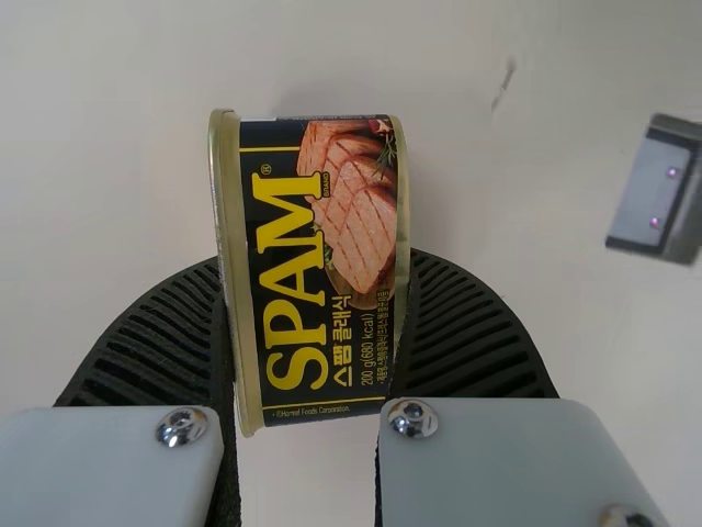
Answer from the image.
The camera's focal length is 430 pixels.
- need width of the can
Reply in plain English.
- The can is roughly 4.5 centimeters across.
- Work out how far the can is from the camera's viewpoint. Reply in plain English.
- The range from the camera to the can is 9.9 centimeters.
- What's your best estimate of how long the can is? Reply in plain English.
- The length of the can is about 7.6 centimeters.
